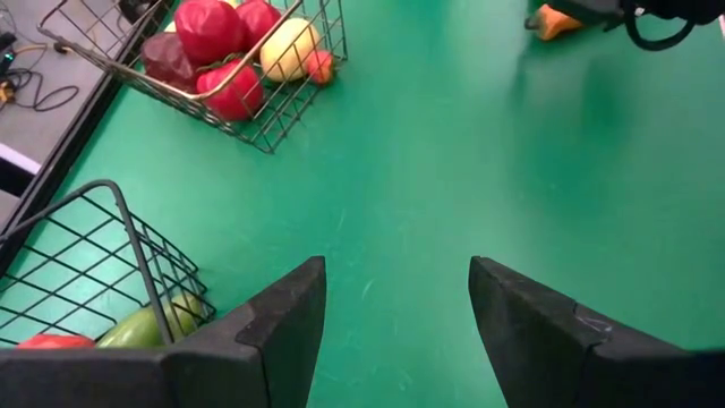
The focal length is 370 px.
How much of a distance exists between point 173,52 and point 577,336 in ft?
1.556

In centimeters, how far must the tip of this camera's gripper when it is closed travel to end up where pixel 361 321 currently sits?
21.5

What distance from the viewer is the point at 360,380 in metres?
0.290

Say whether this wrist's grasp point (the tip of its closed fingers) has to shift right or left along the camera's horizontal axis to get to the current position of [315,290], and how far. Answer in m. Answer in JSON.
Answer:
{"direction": "left", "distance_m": 0.022}

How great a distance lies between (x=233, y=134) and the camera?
431 millimetres

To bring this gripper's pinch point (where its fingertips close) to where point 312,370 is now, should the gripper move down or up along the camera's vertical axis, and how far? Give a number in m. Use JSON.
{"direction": "down", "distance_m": 0.021}

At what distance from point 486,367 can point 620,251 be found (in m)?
0.145

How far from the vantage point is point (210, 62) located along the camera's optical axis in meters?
0.401

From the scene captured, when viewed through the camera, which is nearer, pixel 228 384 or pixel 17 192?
pixel 228 384

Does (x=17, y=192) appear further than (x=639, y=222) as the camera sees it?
Yes

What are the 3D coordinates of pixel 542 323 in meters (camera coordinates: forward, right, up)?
(0.069, 0.033, -0.022)

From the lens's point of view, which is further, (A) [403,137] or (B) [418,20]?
(B) [418,20]

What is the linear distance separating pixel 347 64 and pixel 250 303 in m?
0.423

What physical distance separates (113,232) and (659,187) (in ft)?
1.777

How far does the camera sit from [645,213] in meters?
0.306

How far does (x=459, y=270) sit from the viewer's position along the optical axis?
0.314 metres

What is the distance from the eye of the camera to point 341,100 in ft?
1.395

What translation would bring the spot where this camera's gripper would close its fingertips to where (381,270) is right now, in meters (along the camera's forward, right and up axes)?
(0.217, 0.004, -0.036)

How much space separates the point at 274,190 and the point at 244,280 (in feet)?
0.318

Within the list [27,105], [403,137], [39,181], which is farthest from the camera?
[27,105]

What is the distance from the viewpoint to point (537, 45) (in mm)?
406

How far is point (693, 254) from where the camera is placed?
28.5 cm

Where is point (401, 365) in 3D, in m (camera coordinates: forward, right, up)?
(0.289, 0.028, -0.125)

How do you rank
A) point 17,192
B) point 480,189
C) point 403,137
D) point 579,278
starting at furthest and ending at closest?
1. point 17,192
2. point 403,137
3. point 480,189
4. point 579,278

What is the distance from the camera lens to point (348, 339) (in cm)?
30.6

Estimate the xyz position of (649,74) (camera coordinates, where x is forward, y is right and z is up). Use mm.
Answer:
(365, 285, 134)

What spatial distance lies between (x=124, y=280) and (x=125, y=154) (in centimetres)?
17.0
